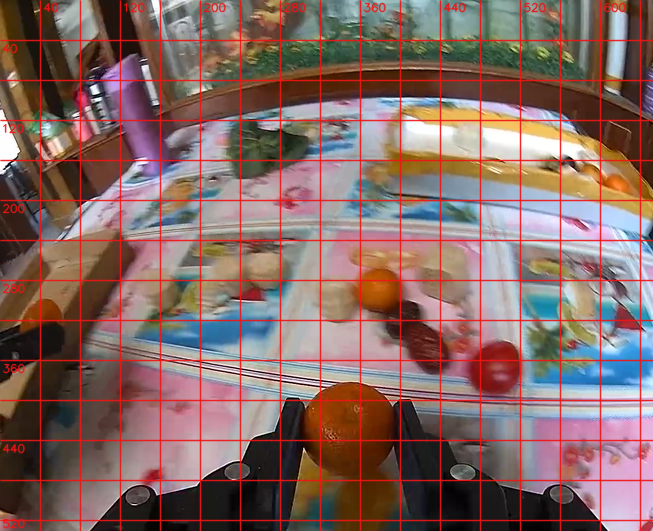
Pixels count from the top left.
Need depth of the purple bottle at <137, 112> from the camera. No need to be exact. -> Estimated at 18 inches.
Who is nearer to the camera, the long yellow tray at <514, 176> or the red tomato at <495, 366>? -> The red tomato sits closer.
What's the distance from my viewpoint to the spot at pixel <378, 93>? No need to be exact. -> Close to 45 inches.
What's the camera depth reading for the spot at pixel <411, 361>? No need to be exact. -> About 7 inches from the camera.
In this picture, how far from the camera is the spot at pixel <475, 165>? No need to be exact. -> Estimated at 10 inches.
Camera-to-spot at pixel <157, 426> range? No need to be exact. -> Roughly 7 inches from the viewpoint.
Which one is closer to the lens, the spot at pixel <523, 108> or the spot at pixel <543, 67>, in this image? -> The spot at pixel <523, 108> is closer to the camera.
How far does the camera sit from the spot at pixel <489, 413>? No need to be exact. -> Looks like 6 inches.
